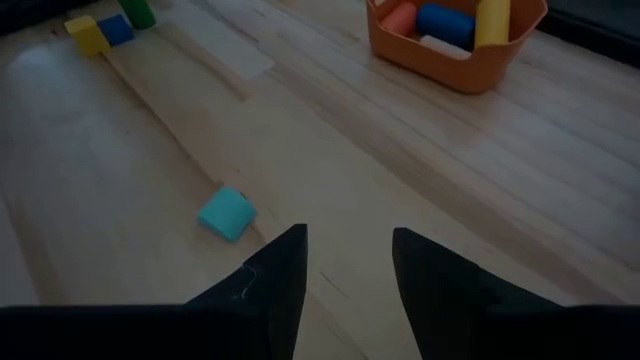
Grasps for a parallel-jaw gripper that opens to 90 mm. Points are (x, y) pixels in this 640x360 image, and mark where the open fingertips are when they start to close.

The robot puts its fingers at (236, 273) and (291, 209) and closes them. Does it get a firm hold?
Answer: No

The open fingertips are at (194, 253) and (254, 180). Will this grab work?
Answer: Yes

